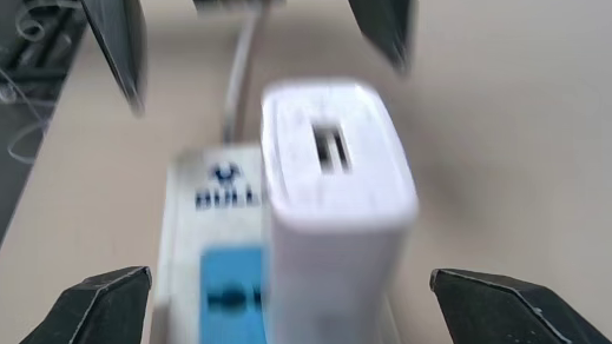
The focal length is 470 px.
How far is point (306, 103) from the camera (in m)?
0.10
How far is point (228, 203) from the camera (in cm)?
13.6
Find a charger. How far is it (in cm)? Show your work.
Position in the image: (336, 213)
Endpoints: (268, 228), (413, 222)
Apparent span = √((413 − 268)² + (228 − 222)²) = 145 px
Physical span ≈ 2.5 cm
Depth = focal length × physical span ÷ apparent span = 470 × 2.5 ÷ 145 = 8.1 cm
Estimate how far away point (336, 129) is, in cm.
9.6
